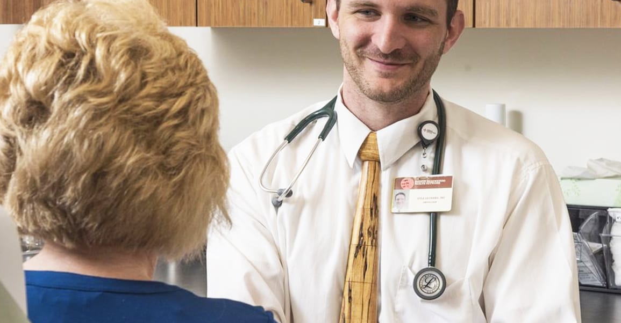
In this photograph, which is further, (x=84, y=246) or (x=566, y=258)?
(x=566, y=258)

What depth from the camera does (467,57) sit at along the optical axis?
9.81 ft

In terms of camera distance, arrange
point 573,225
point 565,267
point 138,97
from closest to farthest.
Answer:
point 138,97 < point 565,267 < point 573,225

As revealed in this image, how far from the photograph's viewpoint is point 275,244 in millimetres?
1819

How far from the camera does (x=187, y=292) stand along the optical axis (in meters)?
0.97

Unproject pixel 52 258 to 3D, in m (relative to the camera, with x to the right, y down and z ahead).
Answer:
(-0.24, 0.09, 0.98)

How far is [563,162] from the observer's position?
113 inches

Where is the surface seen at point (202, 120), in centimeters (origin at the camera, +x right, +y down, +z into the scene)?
(-10, -4, 100)

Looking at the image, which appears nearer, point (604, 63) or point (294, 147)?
point (294, 147)

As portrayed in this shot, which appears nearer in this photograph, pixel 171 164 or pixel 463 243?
pixel 171 164

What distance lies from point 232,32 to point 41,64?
2.47 metres

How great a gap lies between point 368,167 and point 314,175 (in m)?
0.10

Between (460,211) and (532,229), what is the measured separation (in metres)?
0.12

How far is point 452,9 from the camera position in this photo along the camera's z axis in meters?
1.86

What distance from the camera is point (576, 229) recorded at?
2591mm

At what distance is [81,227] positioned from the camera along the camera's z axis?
0.95 metres

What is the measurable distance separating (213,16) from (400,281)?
1.41 meters

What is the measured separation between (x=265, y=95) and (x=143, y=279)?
2.36 meters

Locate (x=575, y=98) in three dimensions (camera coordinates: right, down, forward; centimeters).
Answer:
(73, -17, 284)

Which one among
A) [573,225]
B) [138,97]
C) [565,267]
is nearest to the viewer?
[138,97]

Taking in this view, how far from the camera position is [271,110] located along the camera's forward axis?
3.33 m

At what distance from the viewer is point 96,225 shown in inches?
37.1

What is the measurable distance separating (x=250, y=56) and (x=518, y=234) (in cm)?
176
